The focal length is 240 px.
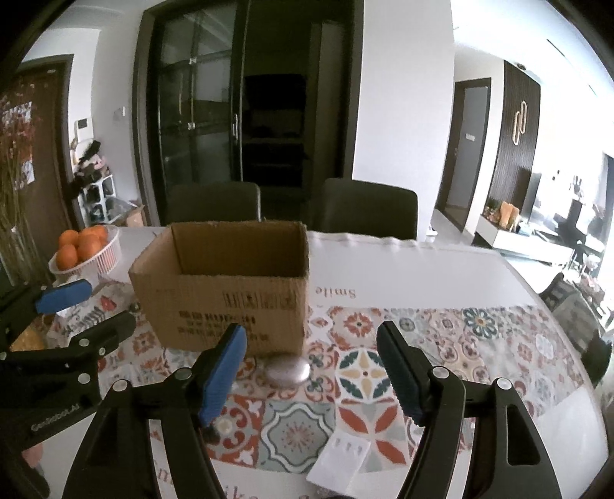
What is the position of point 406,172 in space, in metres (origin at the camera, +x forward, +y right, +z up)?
(1.332, 0.610, 0.581)

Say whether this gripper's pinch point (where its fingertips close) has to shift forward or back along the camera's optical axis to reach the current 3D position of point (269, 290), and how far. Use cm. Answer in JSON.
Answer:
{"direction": "forward", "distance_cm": 12.0}

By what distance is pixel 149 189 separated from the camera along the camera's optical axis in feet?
4.772

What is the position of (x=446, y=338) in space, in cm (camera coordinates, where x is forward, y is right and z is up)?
(36.4, 24.6, -13.5)

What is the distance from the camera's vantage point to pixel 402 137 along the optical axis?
3.953 ft

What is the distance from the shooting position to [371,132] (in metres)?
1.203

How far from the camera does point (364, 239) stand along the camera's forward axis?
0.655 metres

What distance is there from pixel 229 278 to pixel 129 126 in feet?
6.064

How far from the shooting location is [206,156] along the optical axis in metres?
1.411

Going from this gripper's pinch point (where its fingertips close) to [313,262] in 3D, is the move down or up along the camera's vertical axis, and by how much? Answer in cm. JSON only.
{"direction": "up", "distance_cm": 4.1}

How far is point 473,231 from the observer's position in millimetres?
2384

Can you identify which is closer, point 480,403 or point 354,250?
point 480,403

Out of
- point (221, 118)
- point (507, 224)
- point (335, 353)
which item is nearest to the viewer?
point (335, 353)

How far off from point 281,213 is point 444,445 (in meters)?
1.791

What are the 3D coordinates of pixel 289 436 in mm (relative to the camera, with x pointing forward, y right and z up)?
(231, -26, -208)

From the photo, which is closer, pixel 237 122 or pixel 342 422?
pixel 342 422

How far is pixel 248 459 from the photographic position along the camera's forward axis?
20.0cm

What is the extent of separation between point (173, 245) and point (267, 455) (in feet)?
1.167

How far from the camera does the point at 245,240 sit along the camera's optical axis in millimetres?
373

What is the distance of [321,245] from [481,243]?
250.9 cm

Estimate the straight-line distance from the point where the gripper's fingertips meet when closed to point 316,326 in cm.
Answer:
26.7

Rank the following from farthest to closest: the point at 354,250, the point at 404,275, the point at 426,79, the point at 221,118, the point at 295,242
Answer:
the point at 221,118 > the point at 426,79 > the point at 354,250 > the point at 404,275 > the point at 295,242

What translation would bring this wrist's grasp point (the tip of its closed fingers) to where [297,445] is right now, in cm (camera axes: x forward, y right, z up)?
(9.2, -1.7, -17.9)

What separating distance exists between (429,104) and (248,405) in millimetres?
1618

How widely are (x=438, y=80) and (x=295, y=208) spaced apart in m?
1.385

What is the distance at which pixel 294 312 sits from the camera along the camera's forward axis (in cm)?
26.8
